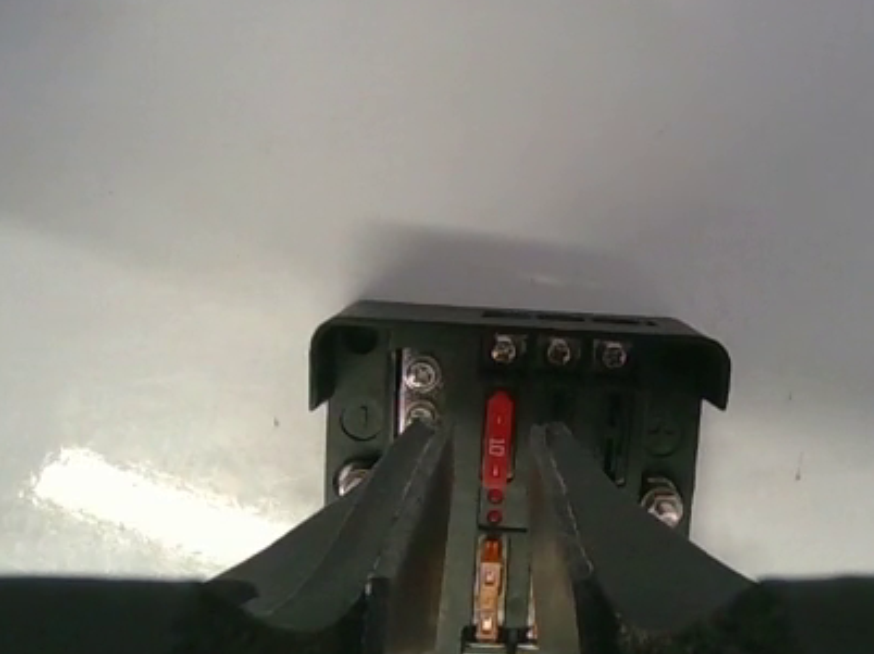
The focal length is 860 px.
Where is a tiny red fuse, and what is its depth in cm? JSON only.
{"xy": [501, 405], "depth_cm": 18.3}
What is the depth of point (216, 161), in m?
0.201
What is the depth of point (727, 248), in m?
0.204
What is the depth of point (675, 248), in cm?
20.4
